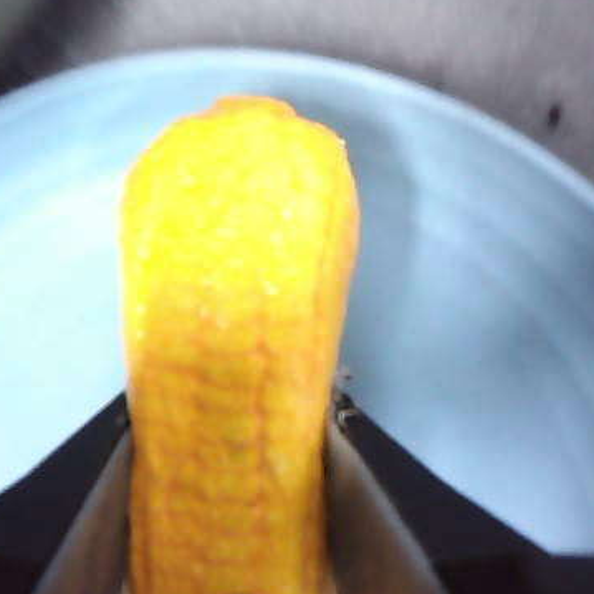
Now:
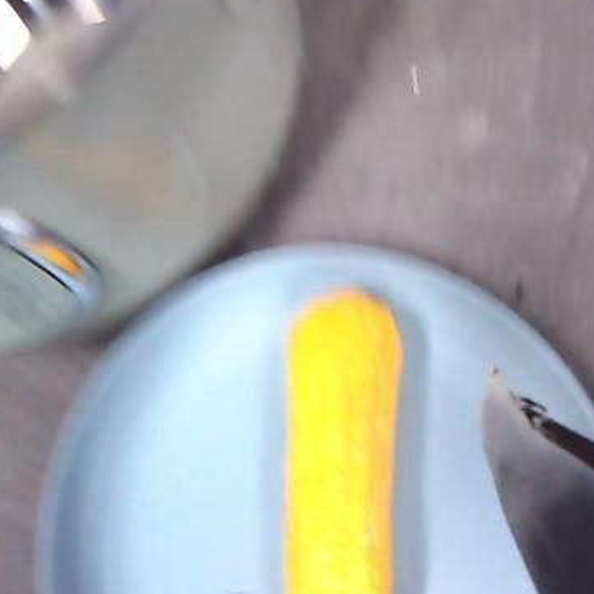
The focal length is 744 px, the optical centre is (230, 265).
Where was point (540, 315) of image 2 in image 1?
[591, 162]
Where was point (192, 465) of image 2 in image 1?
out of view
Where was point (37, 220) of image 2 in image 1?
out of view
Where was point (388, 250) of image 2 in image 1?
[317, 52]
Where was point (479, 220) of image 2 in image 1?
out of view
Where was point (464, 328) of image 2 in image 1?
[461, 197]
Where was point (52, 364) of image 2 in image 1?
out of view
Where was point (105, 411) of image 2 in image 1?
out of view
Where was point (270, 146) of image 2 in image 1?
out of view
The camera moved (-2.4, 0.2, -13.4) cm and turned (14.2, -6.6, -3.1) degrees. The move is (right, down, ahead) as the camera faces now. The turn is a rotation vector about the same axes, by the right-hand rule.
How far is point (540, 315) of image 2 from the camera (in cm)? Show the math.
In image 1: (591, 162)
Lens distortion: small
Corrected for the turn = (591, 162) rotated by (-14.2, 6.6, 3.1) degrees = (704, 370)
Disparity in x = 704 - 540 = 164 px
Pixels from centre = 704 - 230 = 474 px
Depth = (focal length × move right - pixels from centre × move ahead) / disparity = (744 × (-2.4) - 474 × (-13.4)) / 164 = (-1785.6 - (-6351.6)) / 164 = 4566 / 164 = 27.8 cm
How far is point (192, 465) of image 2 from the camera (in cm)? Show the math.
In image 1: out of view, so can't triangulate
Depth ≈ 28.8 cm
